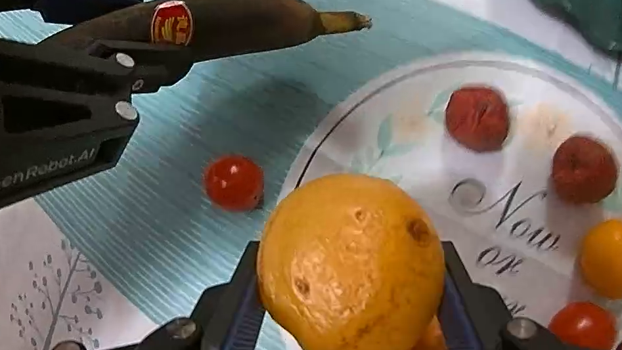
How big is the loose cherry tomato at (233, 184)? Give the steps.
Real size ≈ 2.6 cm
Edge pixels: (233, 154), (233, 211)
Size in the image = 211 - 154 = 57 px
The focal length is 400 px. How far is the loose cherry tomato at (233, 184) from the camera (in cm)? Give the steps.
Depth = focal length * real size / size in the image = 400 * 2.6 / 57 = 18.2 cm
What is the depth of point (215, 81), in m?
0.215
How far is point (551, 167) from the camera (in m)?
0.180
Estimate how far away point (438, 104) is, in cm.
19.7
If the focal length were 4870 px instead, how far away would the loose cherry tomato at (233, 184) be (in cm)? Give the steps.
Depth = focal length * real size / size in the image = 4870 * 2.6 / 57 = 222.1 cm
